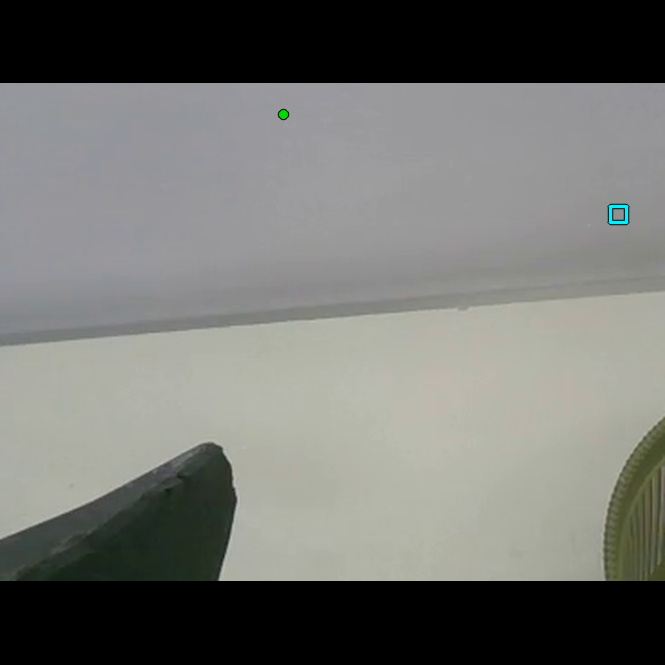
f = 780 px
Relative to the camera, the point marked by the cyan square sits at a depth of 69.8 cm.
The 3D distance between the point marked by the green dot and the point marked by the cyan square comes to 31.0 cm.
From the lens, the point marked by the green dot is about 66.8 cm away.
